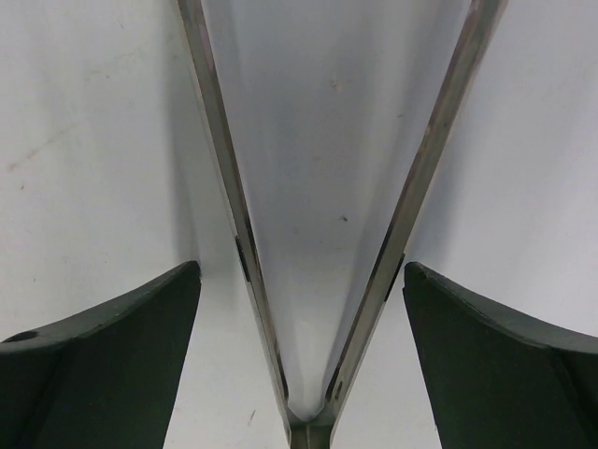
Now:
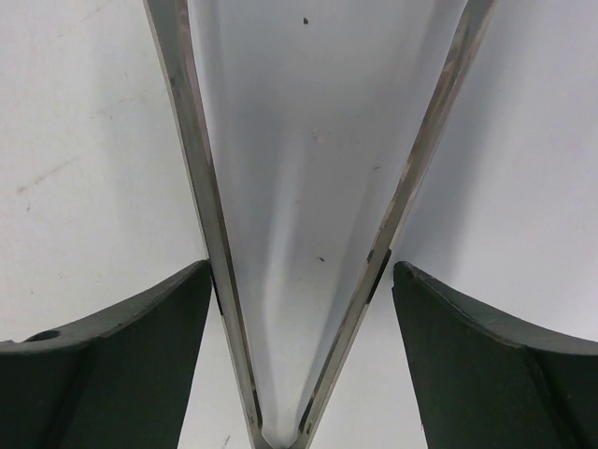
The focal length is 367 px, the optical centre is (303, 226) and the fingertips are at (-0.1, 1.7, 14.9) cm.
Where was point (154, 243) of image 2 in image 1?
[165, 217]
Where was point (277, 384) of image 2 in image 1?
[302, 353]
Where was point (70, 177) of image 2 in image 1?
[67, 148]
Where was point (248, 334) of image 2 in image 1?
[270, 303]
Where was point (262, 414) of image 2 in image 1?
[287, 385]
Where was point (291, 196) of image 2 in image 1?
[310, 153]
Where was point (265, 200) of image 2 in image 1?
[284, 159]
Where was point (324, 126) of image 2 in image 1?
[344, 73]
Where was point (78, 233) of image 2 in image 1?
[81, 211]
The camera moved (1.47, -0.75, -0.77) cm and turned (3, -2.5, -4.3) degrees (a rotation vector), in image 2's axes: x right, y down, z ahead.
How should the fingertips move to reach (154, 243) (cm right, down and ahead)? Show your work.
Same point in image 1: (165, 217)
Lens distortion: small
With the camera's turn undone = (165, 217) rotated by (-3, 2.5, 4.3) degrees = (183, 227)
Shift in x = 183 − 154 = 29 px
Pixels from centre = 183 − 303 = -120 px
Depth = (focal length × move right − pixels from centre × move ahead) ÷ shift = (367 × 1.47 − (-120) × (-0.77)) ÷ 29 = (539.49 − 92.4) ÷ 29 = 447.09 ÷ 29 = 15.4 cm
Right of the camera = (x − centre x) × depth ÷ focal length = (154 − 303) × 15.4 ÷ 367 = -6.3 cm
Down from the camera = (y − centre y) × depth ÷ focal length = (243 − 226) × 15.4 ÷ 367 = 0.7 cm
Offset = (right, down, depth) − fingertips = (-6.3, 0.7, 15.4) − (-0.1, 1.7, 14.9) = (-6.2, -1.0, 0.5) cm
Between the fingers? no
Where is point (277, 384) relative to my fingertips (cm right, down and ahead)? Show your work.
Same point in image 1: (302, 353)
Lens distortion: small
With the camera's turn undone = (302, 353) rotated by (-3, 2.5, 4.3) degrees = (308, 375)
Shift in x = 308 − 277 = 31 px
Pixels from centre = 308 − 303 = 5 px
Depth = (focal length × move right − pixels from centre × move ahead) ÷ shift = (367 × 1.47 − 5 × (-0.77)) ÷ 31 = (539.49 − (-3.85)) ÷ 31 = 543.34 ÷ 31 = 17.5 cm
Right of the camera = (x − centre x) × depth ÷ focal length = (277 − 303) × 17.5 ÷ 367 = -1.2 cm
Down from the camera = (y − centre y) × depth ÷ focal length = (384 − 226) × 17.5 ÷ 367 = 7.5 cm
Offset = (right, down, depth) − fingertips = (-1.2, 7.5, 17.5) − (-0.1, 1.7, 14.9) = (-1.1, 5.8, 2.6) cm
Between the fingers? no
